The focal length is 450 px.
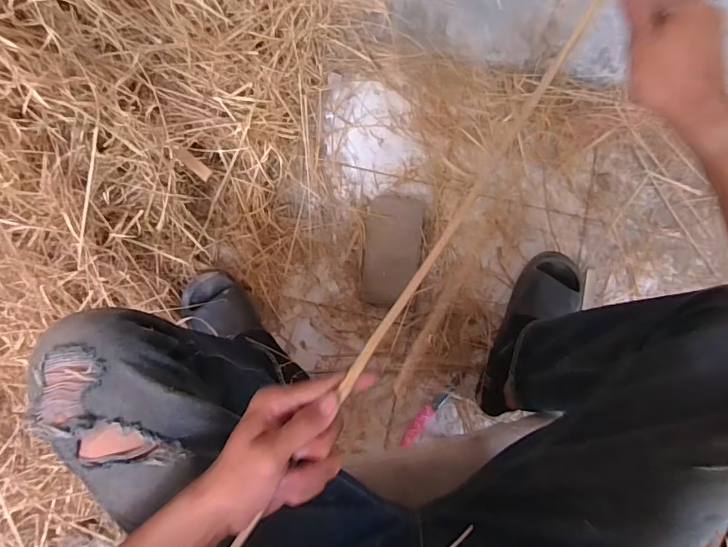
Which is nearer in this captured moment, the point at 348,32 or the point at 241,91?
the point at 241,91

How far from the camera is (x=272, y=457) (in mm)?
324

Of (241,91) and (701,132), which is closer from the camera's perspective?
(701,132)

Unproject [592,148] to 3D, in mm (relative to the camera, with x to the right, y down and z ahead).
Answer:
(476, -261, 918)

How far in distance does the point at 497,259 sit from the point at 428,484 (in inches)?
18.24

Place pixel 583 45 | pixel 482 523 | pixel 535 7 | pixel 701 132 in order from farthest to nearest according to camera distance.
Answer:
1. pixel 583 45
2. pixel 535 7
3. pixel 482 523
4. pixel 701 132

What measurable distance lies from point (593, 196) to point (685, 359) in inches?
24.06

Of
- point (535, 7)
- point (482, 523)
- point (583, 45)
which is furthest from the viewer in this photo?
point (583, 45)

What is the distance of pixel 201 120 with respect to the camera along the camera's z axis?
0.782 metres

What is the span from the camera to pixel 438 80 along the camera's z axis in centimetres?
95.3

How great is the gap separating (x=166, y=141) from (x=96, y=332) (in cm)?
42.2

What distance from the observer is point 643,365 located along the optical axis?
16.32 inches

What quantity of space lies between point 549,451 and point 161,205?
2.260 ft

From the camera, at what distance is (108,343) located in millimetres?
399

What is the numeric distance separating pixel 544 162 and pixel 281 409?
0.784 metres

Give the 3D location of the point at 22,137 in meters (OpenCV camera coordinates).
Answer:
(-0.466, -0.186, 0.610)

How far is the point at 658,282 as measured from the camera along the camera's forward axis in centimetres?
87.0

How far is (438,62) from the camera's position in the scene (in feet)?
3.182

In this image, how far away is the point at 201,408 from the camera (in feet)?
1.410

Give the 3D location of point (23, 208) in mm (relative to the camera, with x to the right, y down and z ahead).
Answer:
(-472, -90, 623)

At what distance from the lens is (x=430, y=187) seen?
91.9 cm

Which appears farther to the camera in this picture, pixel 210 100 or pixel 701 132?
pixel 210 100

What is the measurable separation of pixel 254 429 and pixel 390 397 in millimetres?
554
